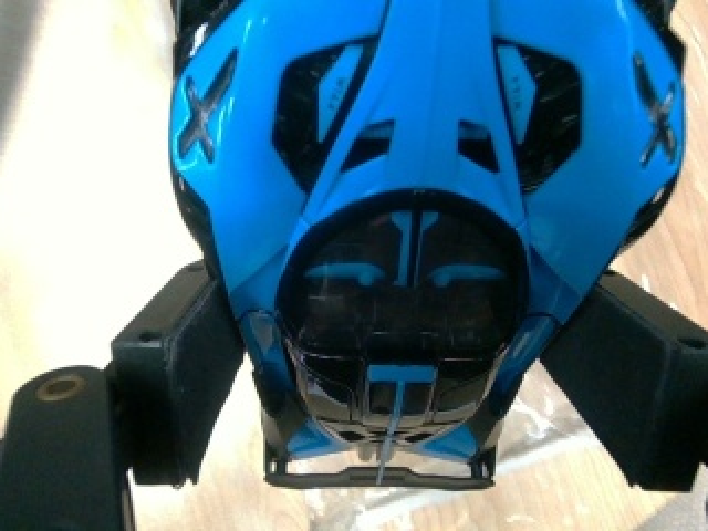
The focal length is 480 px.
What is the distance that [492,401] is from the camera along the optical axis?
88mm

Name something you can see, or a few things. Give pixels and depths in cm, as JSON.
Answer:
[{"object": "blue toy car", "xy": [425, 167], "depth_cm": 6.0}, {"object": "glossy blue-and-black toy car", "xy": [423, 222], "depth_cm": 6.4}]

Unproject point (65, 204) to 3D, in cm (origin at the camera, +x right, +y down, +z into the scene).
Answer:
(-15.5, -3.3, 25.4)

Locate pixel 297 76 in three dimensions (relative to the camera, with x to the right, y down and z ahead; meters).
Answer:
(-0.007, -0.022, 0.056)

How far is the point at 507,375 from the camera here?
3.27 inches

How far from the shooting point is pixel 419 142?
2.30 inches

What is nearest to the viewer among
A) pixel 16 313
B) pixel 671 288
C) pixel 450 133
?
pixel 450 133

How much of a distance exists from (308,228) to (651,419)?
0.058 m

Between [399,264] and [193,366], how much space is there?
3.5 cm

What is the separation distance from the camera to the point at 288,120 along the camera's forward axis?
0.059 metres

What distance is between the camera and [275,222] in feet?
0.216

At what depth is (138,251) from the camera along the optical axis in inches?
10.15

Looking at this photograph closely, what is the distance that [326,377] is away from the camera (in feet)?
0.257

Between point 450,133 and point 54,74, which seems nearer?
point 450,133

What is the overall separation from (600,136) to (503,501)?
0.271m

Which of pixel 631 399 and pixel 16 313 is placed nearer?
pixel 631 399

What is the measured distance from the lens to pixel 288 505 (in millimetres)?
261

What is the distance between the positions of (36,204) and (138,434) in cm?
23.7
